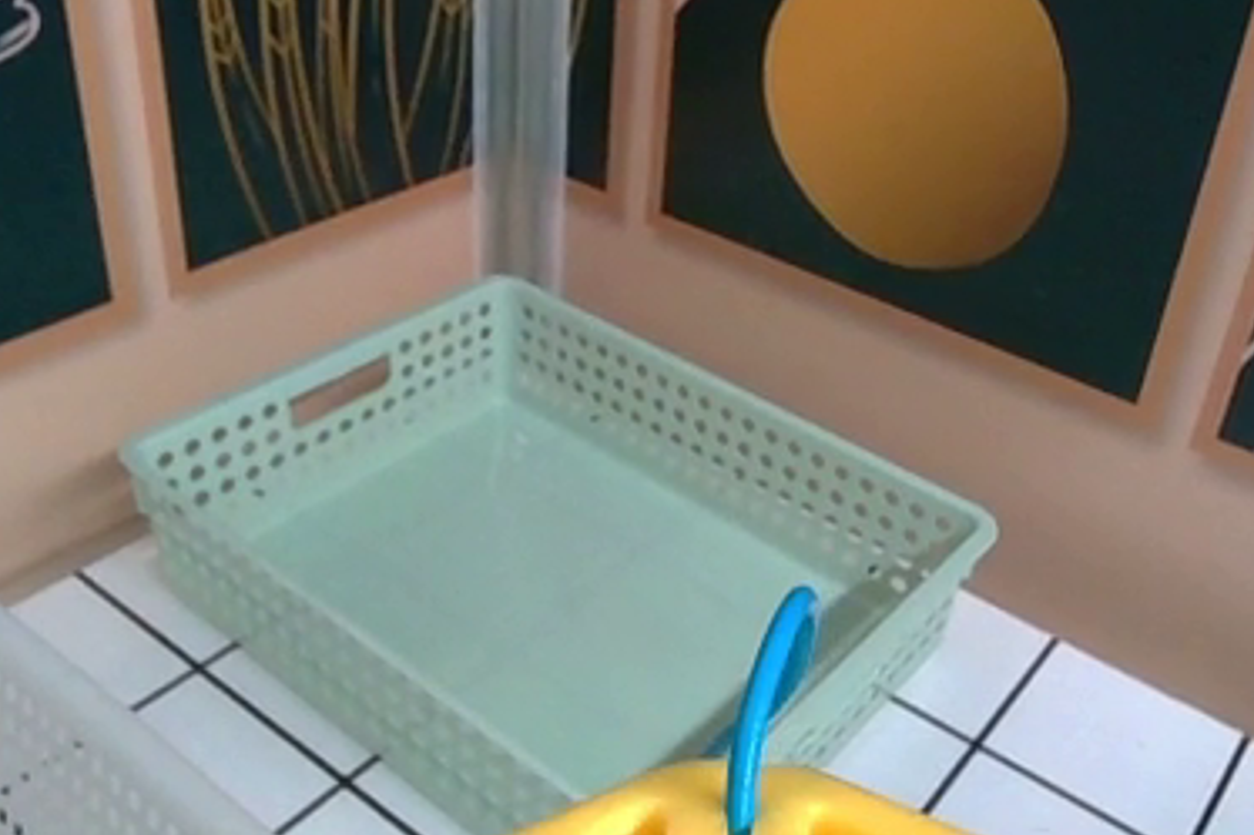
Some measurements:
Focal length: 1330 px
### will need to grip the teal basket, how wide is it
~0.343 m

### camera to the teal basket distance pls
~0.702 m

